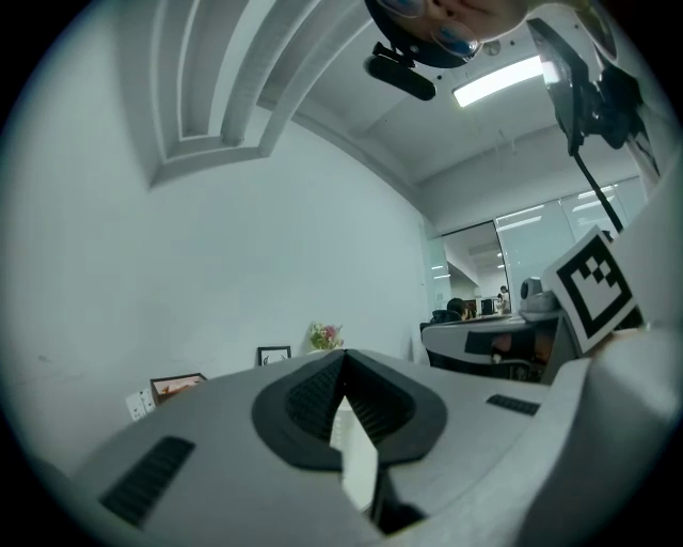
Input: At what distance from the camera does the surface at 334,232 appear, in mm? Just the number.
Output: 917
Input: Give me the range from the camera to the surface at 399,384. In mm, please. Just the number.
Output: 63
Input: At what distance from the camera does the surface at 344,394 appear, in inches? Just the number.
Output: 3.9
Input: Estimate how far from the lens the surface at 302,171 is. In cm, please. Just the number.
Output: 82.5
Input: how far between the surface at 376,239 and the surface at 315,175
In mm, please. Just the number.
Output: 593
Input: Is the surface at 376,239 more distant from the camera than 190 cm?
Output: no
